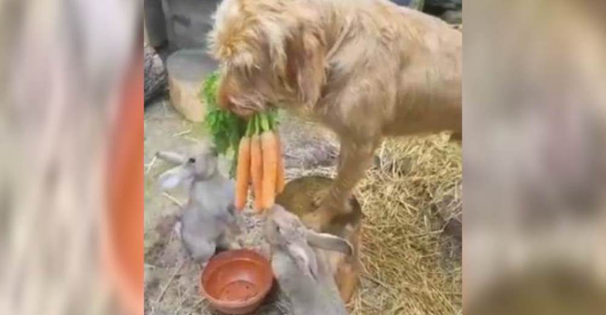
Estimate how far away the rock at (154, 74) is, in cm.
117.1
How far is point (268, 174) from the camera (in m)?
1.151
